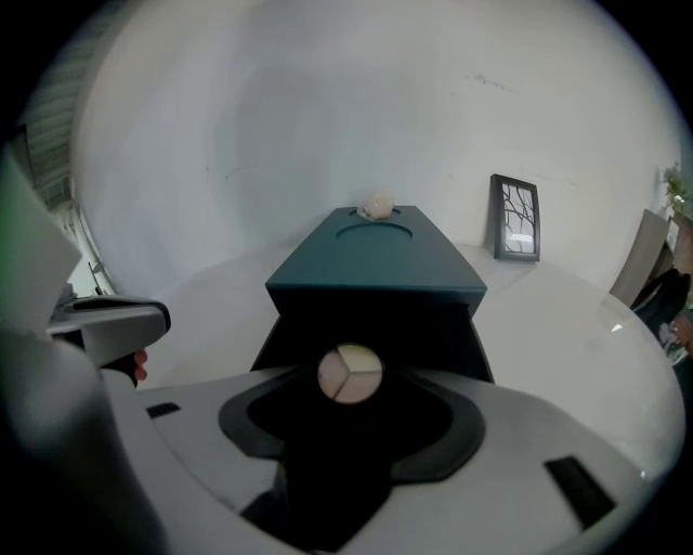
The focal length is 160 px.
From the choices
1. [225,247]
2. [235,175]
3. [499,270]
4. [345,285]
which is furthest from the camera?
[225,247]

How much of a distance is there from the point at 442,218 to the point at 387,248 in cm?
21.4

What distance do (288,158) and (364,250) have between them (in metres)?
0.259

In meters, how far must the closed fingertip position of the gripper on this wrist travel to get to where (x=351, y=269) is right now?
0.060

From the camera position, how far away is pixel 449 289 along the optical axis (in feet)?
0.286

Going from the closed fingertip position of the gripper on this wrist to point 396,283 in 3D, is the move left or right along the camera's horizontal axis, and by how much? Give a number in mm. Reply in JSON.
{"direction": "right", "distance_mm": 35}

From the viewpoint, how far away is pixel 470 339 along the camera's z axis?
0.079 metres

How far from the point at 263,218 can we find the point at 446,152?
376 millimetres

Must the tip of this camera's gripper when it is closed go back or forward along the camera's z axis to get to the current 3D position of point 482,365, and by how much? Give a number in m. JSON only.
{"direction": "back", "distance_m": 0.037}

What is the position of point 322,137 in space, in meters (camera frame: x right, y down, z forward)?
(-0.046, -0.239, 0.224)

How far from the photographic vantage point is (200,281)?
0.268m

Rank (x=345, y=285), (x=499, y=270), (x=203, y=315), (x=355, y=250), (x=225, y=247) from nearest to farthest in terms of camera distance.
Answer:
(x=345, y=285), (x=355, y=250), (x=203, y=315), (x=499, y=270), (x=225, y=247)

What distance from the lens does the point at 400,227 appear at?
17.9 cm

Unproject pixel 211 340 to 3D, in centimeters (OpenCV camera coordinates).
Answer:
(-16.0, 7.2, 15.0)

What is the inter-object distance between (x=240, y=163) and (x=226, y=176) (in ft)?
0.166

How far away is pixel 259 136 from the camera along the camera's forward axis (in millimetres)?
225

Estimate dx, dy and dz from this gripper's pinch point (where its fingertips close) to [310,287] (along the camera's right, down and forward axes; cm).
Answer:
(-1.8, -4.7, -0.4)

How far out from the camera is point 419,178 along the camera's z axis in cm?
24.0

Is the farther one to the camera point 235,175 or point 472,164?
point 235,175

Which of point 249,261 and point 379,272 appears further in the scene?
point 249,261

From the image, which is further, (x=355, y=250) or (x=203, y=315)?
(x=203, y=315)

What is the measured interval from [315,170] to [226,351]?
11.93 inches

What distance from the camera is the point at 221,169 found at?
0.264 metres

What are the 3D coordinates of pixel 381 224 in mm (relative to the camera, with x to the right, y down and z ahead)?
(39, -65, 189)

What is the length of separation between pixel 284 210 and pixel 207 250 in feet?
1.008

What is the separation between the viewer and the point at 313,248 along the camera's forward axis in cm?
14.9

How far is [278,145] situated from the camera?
0.775 feet
